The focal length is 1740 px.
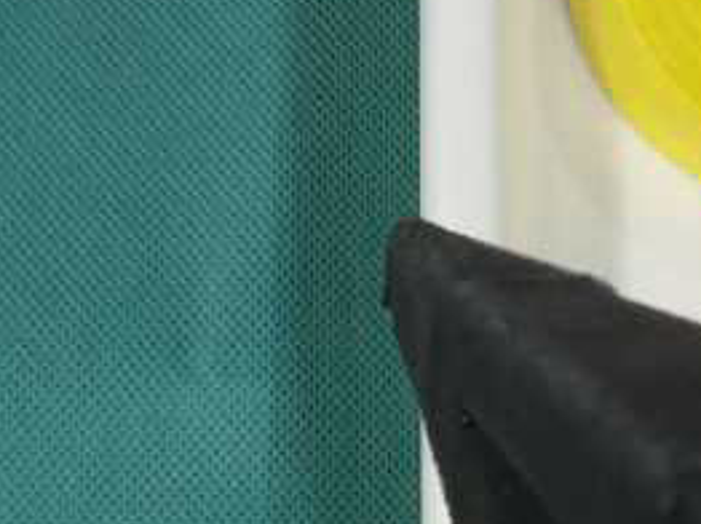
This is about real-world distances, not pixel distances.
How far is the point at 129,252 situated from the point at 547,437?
0.485 feet

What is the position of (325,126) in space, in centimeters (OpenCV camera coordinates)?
(-0.4, -2.1, 26.5)

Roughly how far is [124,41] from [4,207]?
3.2 cm

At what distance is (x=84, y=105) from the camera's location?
0.259 meters

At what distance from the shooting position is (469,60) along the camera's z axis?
226 mm

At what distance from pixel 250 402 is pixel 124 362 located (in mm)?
19

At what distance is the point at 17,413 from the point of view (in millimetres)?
248

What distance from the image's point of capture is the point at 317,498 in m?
0.253

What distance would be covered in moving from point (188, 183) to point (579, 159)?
2.35 inches

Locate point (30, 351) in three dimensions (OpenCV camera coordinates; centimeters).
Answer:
(-4.6, 1.3, 25.0)

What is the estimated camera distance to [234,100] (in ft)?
0.863

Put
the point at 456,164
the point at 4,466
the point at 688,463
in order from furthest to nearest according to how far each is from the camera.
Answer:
1. the point at 4,466
2. the point at 456,164
3. the point at 688,463

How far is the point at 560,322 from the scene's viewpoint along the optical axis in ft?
0.394

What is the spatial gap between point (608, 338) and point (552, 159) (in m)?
0.154

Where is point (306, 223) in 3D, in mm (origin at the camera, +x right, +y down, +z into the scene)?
(-7, -6, 261)

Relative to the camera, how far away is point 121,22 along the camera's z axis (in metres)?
0.262

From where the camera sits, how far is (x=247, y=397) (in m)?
0.254

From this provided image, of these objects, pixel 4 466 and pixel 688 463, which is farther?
pixel 4 466

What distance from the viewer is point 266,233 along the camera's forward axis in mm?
260

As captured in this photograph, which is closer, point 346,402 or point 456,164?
point 456,164

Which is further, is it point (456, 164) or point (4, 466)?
point (4, 466)

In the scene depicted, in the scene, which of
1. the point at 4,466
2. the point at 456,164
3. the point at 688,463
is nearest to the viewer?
the point at 688,463
